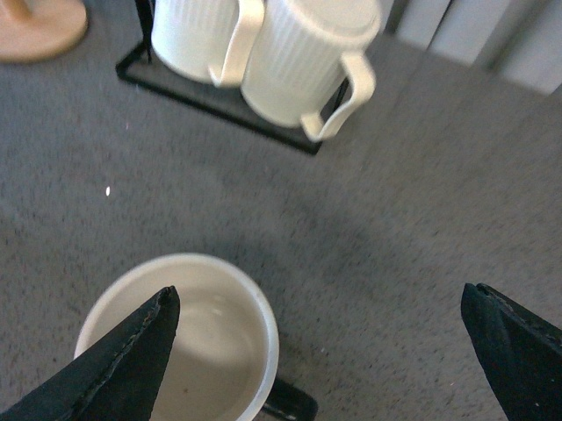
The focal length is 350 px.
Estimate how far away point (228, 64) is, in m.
0.265
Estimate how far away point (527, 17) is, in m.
0.432
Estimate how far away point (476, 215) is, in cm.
34.6
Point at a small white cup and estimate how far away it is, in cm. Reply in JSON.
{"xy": [311, 43], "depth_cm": 22.5}
